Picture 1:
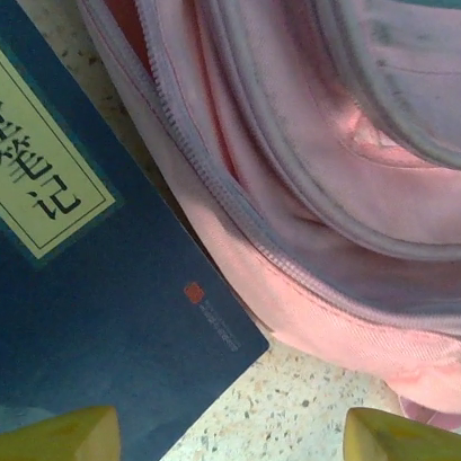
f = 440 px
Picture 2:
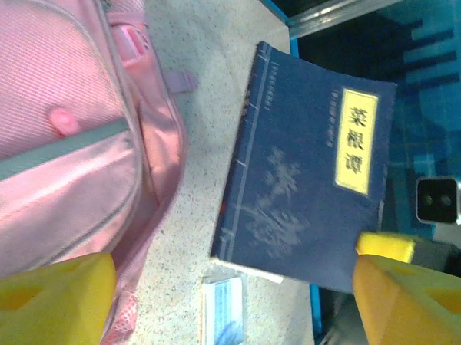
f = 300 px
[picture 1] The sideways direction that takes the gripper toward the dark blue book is left.
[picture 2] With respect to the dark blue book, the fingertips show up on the left side of the frame.
